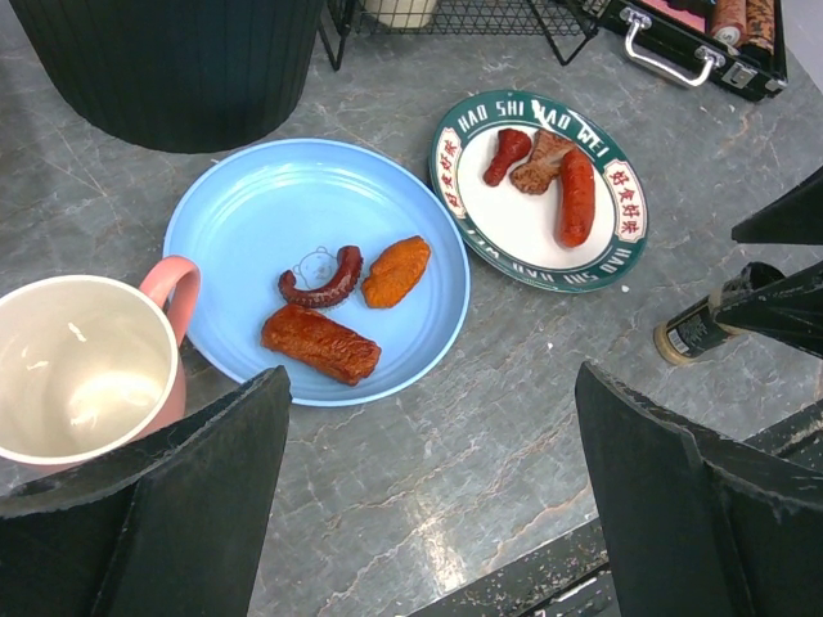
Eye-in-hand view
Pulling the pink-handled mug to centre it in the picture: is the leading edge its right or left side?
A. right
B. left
A
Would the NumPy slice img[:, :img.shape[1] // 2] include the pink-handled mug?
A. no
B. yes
B
